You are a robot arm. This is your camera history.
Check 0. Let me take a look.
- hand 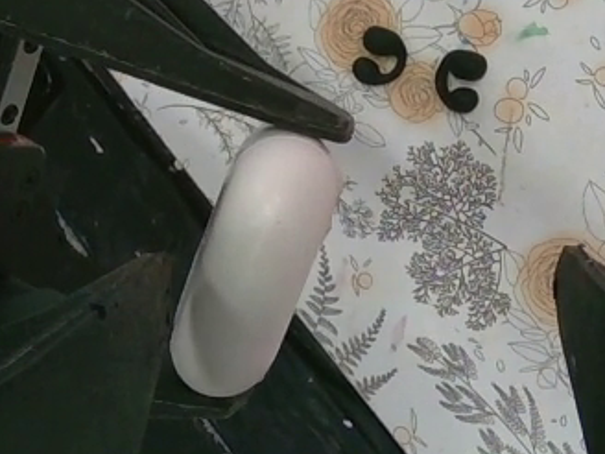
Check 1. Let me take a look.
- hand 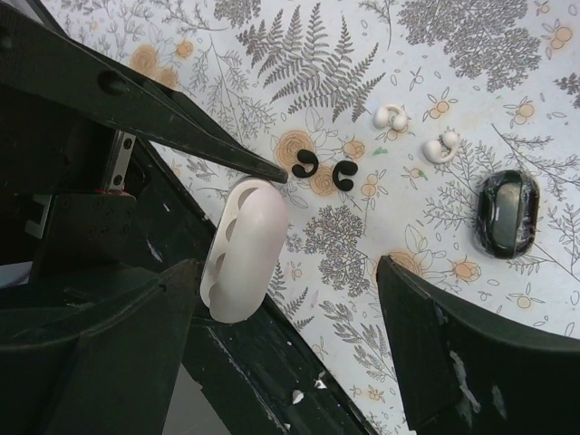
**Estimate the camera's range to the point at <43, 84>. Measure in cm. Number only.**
11.1

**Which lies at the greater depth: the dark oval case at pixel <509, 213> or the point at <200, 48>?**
point at <200, 48>

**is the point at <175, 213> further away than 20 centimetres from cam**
Yep.

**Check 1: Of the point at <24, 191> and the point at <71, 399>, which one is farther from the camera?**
point at <24, 191>

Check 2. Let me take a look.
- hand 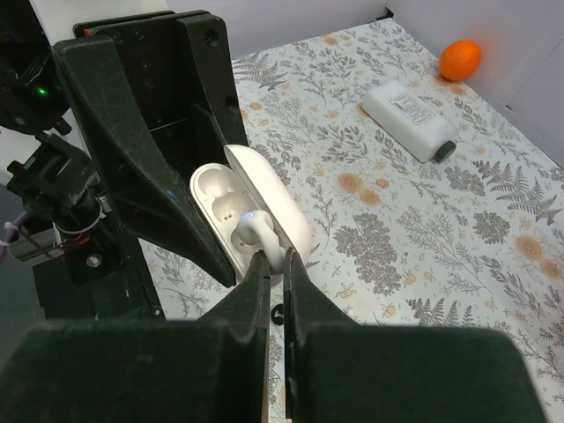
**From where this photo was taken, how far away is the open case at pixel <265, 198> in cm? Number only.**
15.0

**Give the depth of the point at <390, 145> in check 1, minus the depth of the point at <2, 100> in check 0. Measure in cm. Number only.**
12.0

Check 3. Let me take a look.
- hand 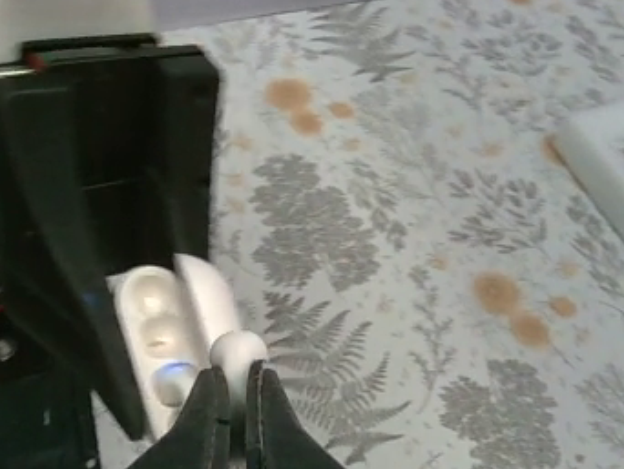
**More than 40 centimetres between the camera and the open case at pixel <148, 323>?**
Nope.

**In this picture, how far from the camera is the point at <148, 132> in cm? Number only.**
25.2

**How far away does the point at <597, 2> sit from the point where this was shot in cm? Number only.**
83.3

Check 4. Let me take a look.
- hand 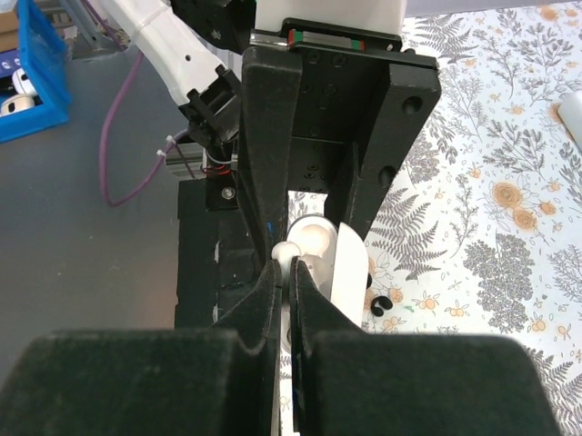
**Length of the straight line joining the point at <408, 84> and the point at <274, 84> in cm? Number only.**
5.0

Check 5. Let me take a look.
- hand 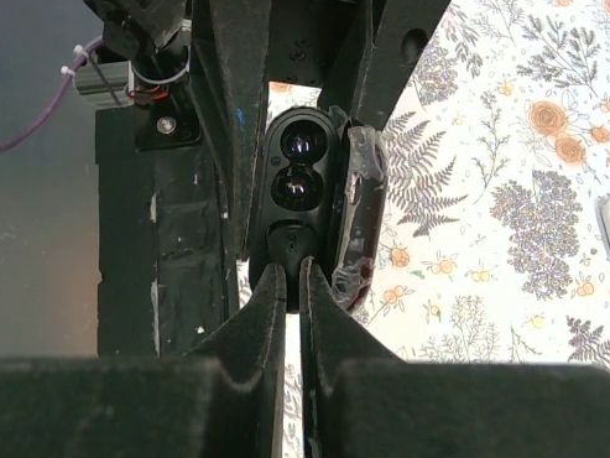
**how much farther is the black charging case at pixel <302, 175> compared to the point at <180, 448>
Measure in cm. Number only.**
12.2

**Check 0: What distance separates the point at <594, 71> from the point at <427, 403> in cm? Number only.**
16.4

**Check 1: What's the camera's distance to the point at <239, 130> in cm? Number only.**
36.2

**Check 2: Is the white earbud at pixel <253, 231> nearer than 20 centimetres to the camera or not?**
Yep.

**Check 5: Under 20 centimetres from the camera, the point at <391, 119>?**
Nope.

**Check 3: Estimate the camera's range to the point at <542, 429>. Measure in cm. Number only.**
53.8

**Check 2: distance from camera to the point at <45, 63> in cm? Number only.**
23.7

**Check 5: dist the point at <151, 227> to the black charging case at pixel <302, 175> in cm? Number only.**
35.6

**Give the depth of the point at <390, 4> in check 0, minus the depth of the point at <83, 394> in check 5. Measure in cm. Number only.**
29.0

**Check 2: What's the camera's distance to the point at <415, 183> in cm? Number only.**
57.5

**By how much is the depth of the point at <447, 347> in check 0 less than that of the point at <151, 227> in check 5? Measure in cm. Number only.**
15.1

